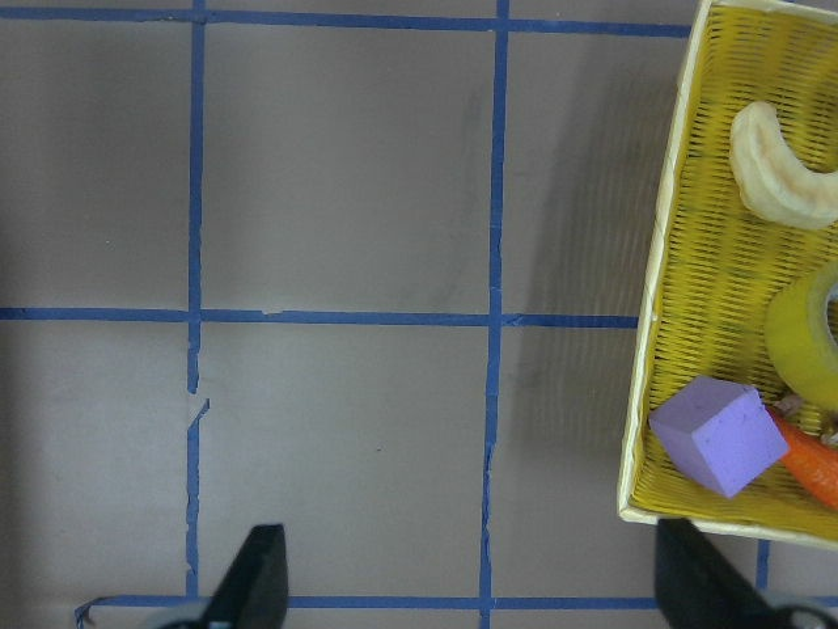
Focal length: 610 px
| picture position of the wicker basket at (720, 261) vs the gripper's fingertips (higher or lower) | higher |
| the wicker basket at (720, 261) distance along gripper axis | 14 in |
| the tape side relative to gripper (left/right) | right |
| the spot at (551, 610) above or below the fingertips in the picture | below |
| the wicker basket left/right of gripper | right |
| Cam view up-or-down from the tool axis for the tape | up |
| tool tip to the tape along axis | 11 in |
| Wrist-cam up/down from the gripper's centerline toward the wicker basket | up |
